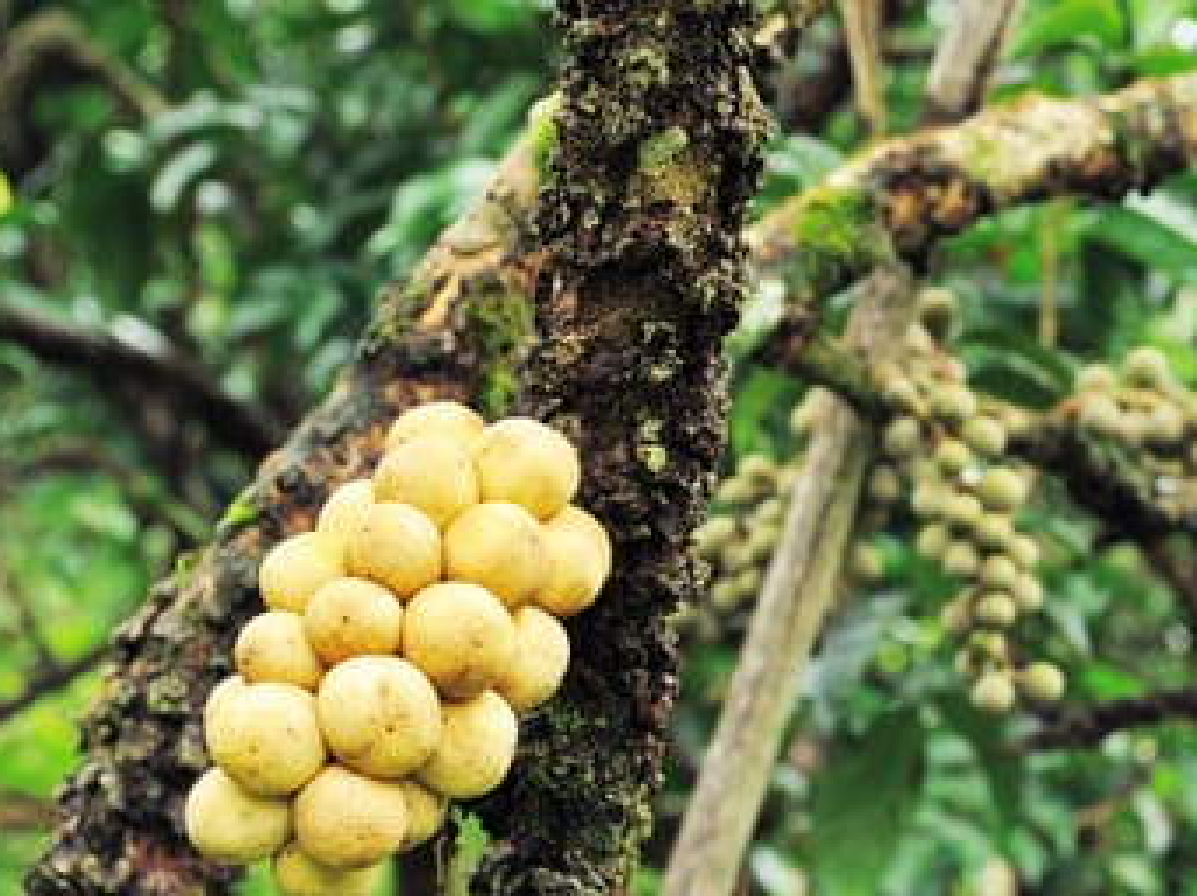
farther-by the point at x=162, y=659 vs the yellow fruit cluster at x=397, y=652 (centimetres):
22.5
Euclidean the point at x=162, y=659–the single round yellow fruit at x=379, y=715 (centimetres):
27.0
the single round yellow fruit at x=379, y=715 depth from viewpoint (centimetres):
83.7
